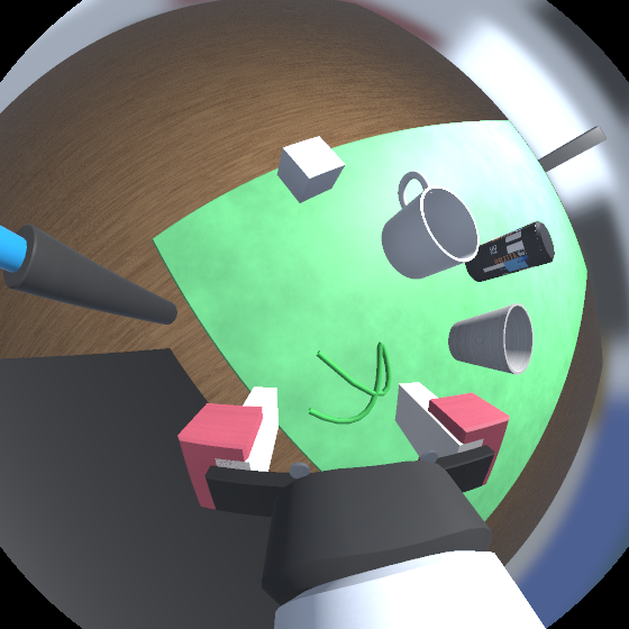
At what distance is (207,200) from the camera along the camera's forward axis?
879mm

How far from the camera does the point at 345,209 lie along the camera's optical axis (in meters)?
0.267

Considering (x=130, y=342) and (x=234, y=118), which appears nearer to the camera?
(x=130, y=342)

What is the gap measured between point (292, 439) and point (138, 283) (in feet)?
2.969

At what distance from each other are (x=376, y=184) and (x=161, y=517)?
56.1 centimetres

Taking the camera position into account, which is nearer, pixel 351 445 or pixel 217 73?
pixel 351 445

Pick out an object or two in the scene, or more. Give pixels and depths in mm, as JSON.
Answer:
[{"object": "cup", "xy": [490, 339], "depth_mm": 209}, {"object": "block", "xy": [309, 167], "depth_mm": 209}, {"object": "can", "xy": [512, 253], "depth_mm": 222}, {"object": "mug", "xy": [416, 238], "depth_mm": 215}]

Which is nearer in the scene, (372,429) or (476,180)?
(372,429)

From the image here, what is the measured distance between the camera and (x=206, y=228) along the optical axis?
0.225 m

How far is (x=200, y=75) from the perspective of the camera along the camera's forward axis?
0.920 meters

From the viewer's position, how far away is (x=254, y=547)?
0.324 meters

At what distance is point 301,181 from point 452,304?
0.801 feet

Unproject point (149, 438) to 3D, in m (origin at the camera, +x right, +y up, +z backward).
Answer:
(-0.310, -0.234, -0.343)

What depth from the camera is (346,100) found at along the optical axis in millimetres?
1145

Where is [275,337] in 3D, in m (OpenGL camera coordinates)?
(-0.037, -0.022, -0.232)

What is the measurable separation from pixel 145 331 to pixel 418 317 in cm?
91.8

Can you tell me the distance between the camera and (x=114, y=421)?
27.6cm

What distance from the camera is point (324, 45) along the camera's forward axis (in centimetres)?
122.8
